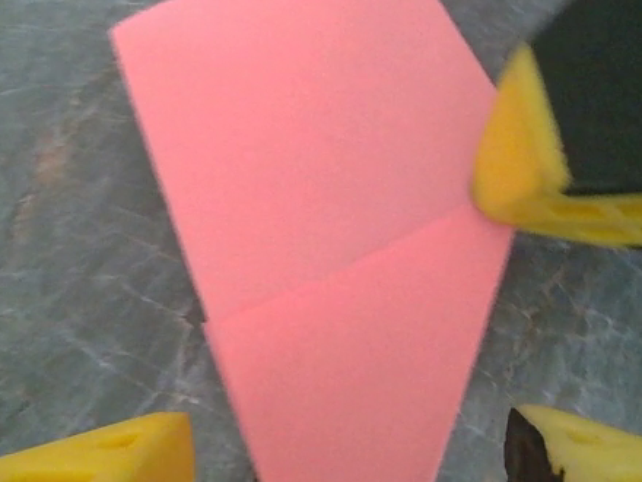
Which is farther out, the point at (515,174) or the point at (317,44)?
The point at (317,44)
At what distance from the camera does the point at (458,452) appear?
Approximately 15.6 cm
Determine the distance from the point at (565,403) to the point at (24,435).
Approximately 15.1 cm
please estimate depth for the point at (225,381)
Approximately 15.6 cm
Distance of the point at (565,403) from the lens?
Approximately 16.0 cm
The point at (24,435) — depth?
Approximately 16.1 cm
